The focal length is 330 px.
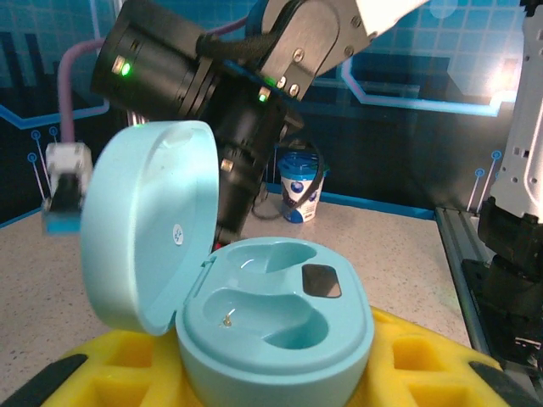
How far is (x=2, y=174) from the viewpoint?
565 millimetres

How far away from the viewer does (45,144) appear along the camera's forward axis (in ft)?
2.069

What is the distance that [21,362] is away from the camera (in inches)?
12.48

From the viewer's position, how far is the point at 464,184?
2.180 feet

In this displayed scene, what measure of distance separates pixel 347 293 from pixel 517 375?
1.250 feet

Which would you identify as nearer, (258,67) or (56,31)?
(258,67)

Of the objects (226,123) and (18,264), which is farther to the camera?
(18,264)

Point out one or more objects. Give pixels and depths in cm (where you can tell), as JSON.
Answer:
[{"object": "pale teal charging case", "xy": [275, 319], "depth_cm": 6.8}, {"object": "lid", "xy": [139, 230]}, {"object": "blue-and-white cup", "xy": [303, 186], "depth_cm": 56.2}]

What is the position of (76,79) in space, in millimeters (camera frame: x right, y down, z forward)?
(-401, -255, 673)

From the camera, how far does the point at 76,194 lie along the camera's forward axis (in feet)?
0.644

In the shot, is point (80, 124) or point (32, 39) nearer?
point (32, 39)

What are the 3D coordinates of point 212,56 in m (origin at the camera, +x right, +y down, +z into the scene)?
(-0.036, -0.090, 0.202)

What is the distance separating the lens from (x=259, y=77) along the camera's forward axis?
20.4 cm

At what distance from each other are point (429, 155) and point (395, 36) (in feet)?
0.784

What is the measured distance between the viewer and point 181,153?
0.082m

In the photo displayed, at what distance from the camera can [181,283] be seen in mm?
76

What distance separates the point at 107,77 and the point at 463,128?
2.103 feet

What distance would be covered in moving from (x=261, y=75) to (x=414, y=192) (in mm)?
595
